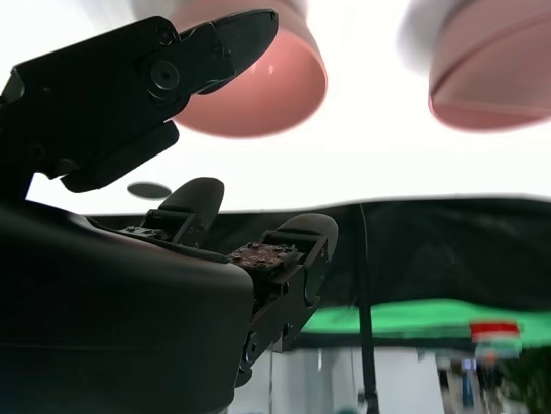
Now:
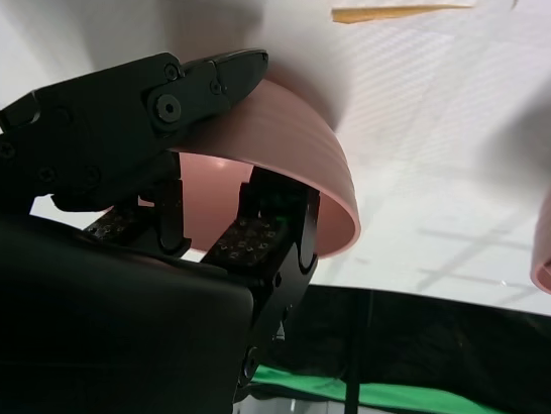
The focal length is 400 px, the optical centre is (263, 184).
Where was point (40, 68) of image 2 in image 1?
hidden
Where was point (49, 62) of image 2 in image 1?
hidden
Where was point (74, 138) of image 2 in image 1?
on the gripper
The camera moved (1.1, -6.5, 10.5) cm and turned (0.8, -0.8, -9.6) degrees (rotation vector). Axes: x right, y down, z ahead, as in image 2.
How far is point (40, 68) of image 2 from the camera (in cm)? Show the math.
Same point in image 1: hidden, so can't triangulate
Estimated depth ≈ 18.7 cm
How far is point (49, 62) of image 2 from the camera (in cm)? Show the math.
Same point in image 1: hidden, so can't triangulate
Estimated depth ≈ 18.3 cm
